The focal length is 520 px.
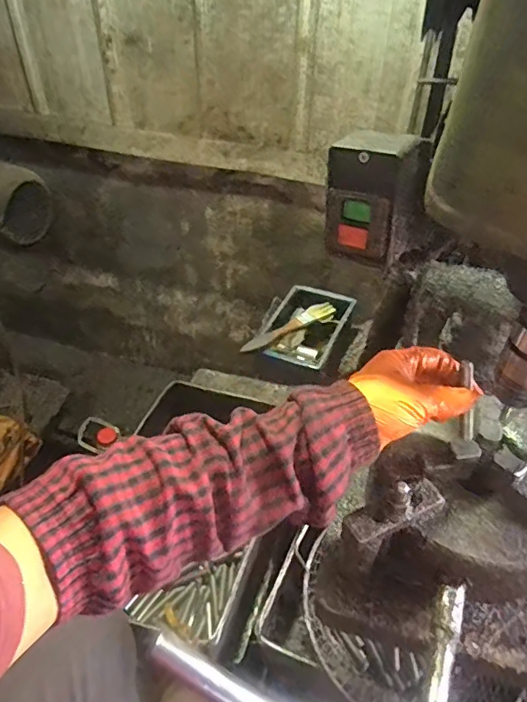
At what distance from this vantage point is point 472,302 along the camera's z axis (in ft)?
1.79

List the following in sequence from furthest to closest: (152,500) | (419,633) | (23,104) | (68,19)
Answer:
(23,104) > (68,19) > (419,633) > (152,500)

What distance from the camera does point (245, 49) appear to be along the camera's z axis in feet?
3.83

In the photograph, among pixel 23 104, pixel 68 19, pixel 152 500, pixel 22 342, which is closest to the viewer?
pixel 152 500

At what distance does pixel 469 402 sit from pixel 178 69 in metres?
1.16

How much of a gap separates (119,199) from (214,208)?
34.8 centimetres

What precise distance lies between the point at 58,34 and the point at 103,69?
0.14 meters

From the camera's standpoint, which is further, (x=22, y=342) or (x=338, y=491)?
(x=22, y=342)

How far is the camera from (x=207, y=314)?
73.45 inches

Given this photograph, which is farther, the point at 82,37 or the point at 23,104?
the point at 23,104

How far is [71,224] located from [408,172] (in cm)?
156.9

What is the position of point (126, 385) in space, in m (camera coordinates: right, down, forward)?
(-0.570, 0.143, 2.160)

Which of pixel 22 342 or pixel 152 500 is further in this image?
pixel 22 342

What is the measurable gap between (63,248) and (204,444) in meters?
1.66

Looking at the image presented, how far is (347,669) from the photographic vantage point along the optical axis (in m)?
0.75

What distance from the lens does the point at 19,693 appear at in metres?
0.47

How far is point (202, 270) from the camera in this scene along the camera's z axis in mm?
1746

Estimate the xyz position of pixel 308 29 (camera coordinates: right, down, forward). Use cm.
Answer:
(9.3, -67.0, 108.0)

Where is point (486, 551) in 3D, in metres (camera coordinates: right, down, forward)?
(0.191, 0.172, 0.443)

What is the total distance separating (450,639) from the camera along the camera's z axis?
43.0 cm

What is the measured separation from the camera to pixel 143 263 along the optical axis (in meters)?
1.83

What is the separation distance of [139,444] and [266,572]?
22.96 inches

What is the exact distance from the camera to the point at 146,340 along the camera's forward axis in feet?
6.77
